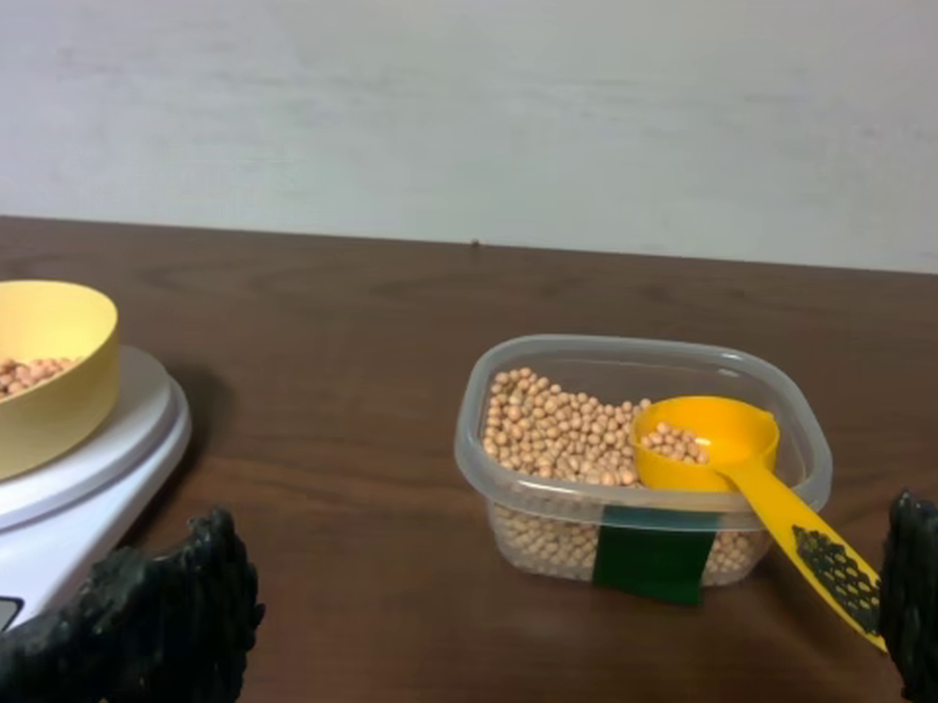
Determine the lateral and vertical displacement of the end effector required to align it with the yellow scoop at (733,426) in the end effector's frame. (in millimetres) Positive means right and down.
[85, 87]
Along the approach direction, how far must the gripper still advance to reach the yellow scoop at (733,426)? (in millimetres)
186
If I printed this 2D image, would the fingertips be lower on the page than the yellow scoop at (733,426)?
Yes
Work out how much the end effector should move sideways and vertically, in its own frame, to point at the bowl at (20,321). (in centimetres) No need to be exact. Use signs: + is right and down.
[-27, 5]
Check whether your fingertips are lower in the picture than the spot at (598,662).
No
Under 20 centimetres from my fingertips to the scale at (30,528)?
No
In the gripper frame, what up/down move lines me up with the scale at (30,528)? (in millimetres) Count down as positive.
109
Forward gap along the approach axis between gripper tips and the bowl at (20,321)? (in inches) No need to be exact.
9
